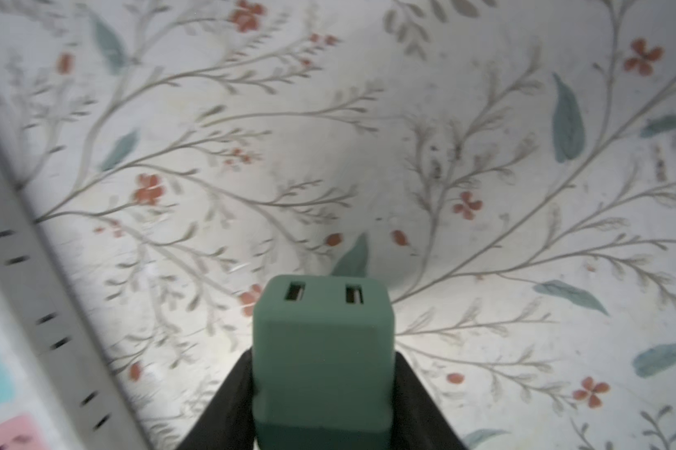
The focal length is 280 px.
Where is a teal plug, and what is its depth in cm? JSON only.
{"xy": [323, 320], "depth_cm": 7.4}
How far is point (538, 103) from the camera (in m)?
0.118
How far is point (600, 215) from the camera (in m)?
0.121
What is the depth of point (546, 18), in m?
0.114
